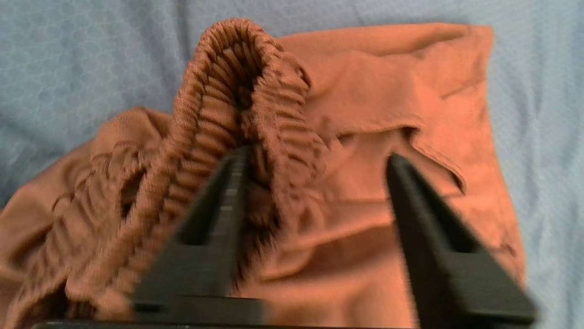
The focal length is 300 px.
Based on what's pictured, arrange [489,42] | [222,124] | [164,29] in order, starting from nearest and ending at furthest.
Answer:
1. [222,124]
2. [164,29]
3. [489,42]

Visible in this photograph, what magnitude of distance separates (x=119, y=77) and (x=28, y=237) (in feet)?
0.297

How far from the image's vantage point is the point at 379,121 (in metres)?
0.187

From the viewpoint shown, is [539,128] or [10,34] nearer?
[10,34]

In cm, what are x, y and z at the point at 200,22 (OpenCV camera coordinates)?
(-5.8, -9.1, 18.4)

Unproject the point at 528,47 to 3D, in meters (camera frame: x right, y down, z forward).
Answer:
(0.241, -0.123, 0.299)

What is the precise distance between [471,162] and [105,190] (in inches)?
10.30

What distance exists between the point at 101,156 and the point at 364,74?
0.159 metres

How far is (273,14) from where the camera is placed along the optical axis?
202mm

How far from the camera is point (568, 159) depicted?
33.3 cm

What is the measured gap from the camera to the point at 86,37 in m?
0.158

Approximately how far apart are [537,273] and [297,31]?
0.357m

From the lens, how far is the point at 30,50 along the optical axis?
14.8 centimetres

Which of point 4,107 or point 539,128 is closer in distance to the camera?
point 4,107

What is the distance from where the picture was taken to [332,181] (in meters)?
0.182

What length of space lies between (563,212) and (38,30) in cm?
49.0

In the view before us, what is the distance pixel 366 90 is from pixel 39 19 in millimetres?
185

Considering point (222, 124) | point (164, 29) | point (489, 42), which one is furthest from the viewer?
point (489, 42)

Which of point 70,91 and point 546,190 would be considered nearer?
point 70,91

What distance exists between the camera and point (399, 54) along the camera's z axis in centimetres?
20.9

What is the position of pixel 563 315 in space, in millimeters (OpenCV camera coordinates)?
(319, 173, 346)

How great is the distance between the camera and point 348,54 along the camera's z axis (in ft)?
0.633

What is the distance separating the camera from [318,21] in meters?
0.213
